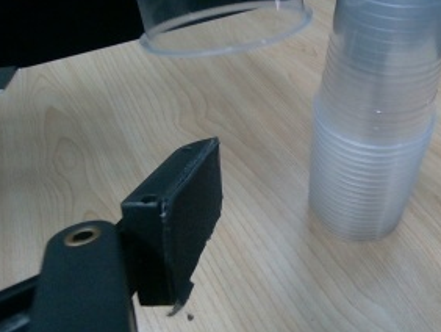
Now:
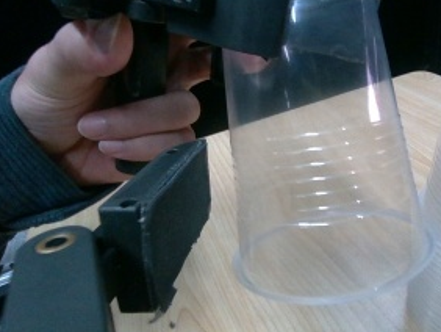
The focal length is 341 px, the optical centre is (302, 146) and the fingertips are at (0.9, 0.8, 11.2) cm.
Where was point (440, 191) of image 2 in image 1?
[331, 80]
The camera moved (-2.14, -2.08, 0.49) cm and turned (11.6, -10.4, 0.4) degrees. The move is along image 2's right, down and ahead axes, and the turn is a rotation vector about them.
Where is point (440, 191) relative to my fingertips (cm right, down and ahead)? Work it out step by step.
Same point in image 1: (331, 80)
Lens distortion: small
Corrected for the turn = (331, 80) rotated by (-11.6, 10.4, -0.4) degrees = (394, 149)
Disparity in x = 394 - 440 = -46 px
Pixels from centre = 394 - 302 = 92 px
Depth = (focal length * move right - pixels from centre * move ahead) / disparity = (341 * (-2.14) - 92 * 0.49) / (-46) = (-729.74 - 45.08) / (-46) = -774.82 / (-46) = 16.8 cm
Right of the camera = (x - centre x) * depth / focal length = (440 - 302) * 16.8 / 341 = 6.8 cm
Down from the camera = (y - centre y) * depth / focal length = (191 - 146) * 16.8 / 341 = 2.2 cm
From the fingertips = (right, down, depth) - fingertips = (6.8, 2.2, 16.8) - (0.9, 0.8, 11.2) = (5.9, 1.4, 5.6) cm
Between the fingers? no
